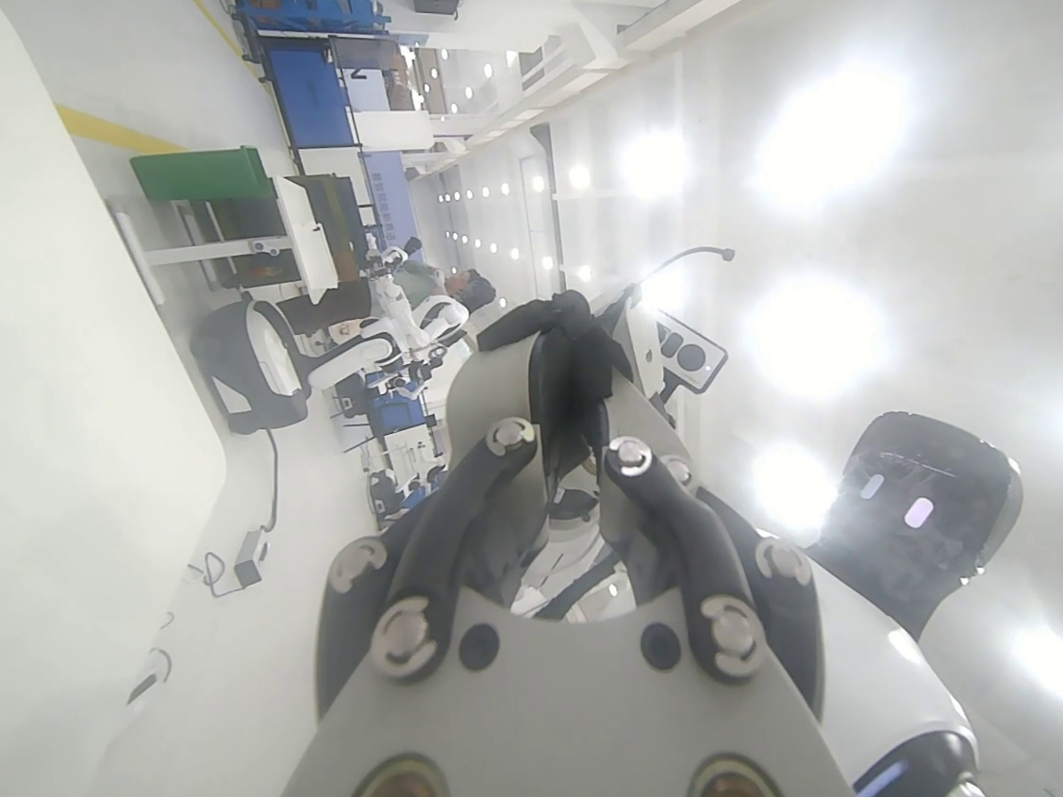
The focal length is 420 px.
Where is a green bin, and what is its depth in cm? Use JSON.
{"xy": [211, 174], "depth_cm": 207.2}
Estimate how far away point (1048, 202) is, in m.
4.05
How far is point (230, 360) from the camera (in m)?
2.14
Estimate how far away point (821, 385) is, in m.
6.42
